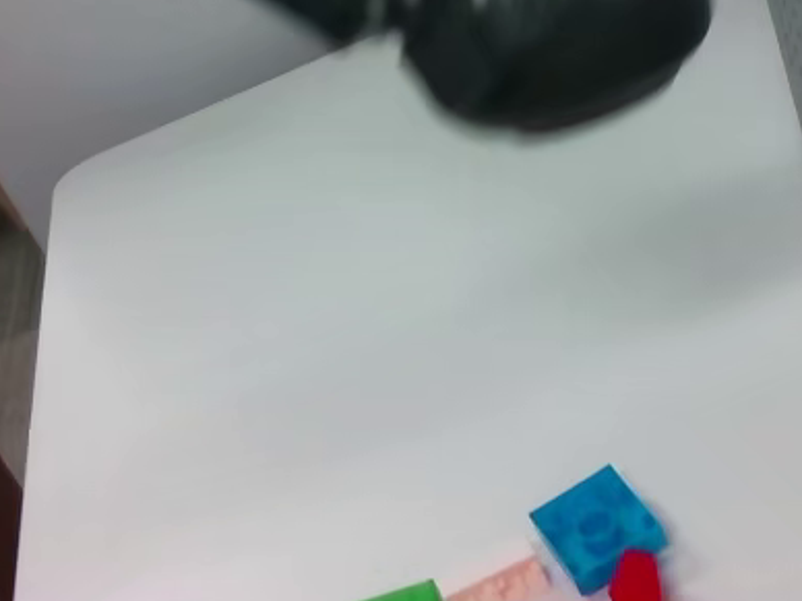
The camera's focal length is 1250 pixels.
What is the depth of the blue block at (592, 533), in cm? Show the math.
Real size ≈ 3.1 cm
Edges: (557, 556), (641, 503)
Apparent size = √((641 - 557)² + (556 - 503)²) = 99 px
Depth = focal length · real size / apparent size = 1250 · 3.1 / 99 = 39.1 cm
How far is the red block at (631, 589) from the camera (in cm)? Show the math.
Real size ≈ 1.5 cm
Edges: (608, 592), (662, 587)
Apparent size = √((662 - 608)² + (592 - 587)²) = 54 px
Depth = focal length · real size / apparent size = 1250 · 1.5 / 54 = 34.7 cm
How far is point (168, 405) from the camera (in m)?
0.536
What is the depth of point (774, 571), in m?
0.365
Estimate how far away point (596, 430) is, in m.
0.436
